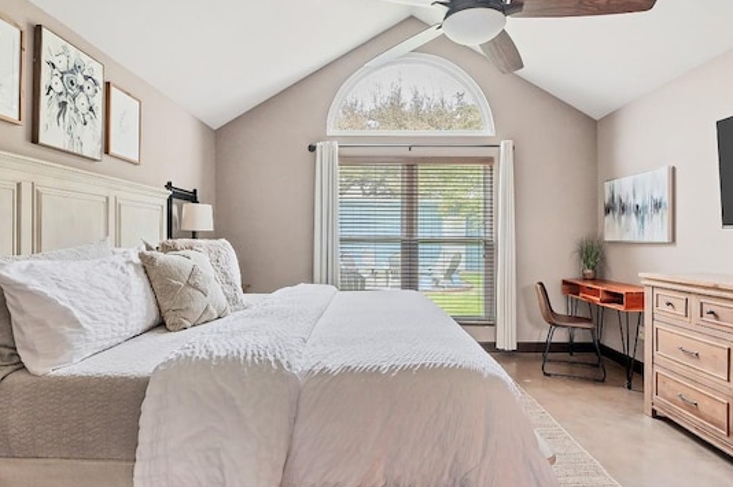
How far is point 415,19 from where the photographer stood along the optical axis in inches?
183

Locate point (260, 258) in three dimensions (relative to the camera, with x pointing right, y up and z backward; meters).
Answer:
(-1.09, -0.15, -4.64)

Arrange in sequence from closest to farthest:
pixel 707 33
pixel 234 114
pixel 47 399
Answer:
1. pixel 47 399
2. pixel 707 33
3. pixel 234 114

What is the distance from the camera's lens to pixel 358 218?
469 cm

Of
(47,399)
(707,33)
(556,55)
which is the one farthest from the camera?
(556,55)

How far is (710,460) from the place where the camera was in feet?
7.95

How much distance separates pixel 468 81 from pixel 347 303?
3092 millimetres

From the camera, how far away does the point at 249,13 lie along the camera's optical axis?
305 cm

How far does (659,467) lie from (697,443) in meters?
0.46

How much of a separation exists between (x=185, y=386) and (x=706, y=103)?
3.66 metres

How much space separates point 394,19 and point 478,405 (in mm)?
4083

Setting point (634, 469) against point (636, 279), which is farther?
point (636, 279)

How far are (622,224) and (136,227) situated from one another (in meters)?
4.02

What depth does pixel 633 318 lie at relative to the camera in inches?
159

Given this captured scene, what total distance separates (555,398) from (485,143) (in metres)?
2.52

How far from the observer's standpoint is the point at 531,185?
15.1 feet

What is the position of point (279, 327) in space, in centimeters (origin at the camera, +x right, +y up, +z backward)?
(-36, -34, -185)

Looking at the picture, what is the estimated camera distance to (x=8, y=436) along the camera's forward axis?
142cm

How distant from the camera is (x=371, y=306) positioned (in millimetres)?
2471

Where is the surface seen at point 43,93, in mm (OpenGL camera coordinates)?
(-1562, 723, -2161)

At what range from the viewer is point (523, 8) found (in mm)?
2091

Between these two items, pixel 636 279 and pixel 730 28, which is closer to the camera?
pixel 730 28

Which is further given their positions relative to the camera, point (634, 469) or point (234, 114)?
point (234, 114)
